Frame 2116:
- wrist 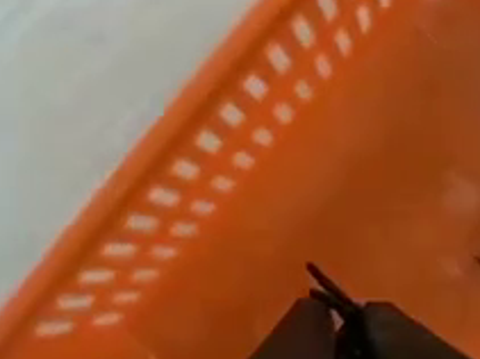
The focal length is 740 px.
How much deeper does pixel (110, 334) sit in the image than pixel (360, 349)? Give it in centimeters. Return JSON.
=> {"result_cm": 8.0}
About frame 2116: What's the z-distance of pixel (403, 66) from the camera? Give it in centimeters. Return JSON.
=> {"result_cm": 17.3}
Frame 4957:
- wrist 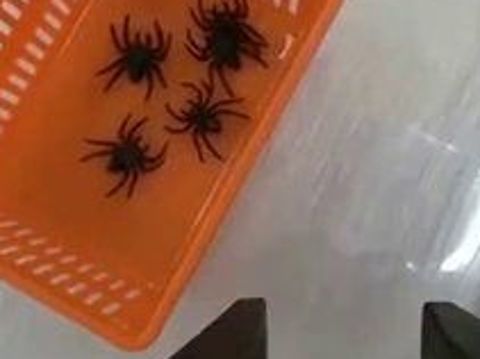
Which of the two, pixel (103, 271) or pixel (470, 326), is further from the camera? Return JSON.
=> {"result": "pixel (103, 271)"}
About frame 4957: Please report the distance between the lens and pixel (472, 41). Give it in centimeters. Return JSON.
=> {"result_cm": 30.1}
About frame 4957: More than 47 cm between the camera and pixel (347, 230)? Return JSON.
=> {"result": false}
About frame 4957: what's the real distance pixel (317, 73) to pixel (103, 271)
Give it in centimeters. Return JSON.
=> {"result_cm": 11.8}
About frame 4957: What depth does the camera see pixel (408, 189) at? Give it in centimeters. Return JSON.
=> {"result_cm": 29.7}
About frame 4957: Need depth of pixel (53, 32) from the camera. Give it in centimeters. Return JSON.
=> {"result_cm": 30.1}
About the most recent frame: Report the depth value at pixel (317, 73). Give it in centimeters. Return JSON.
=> {"result_cm": 30.5}
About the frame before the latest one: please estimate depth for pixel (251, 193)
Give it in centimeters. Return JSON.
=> {"result_cm": 17.7}
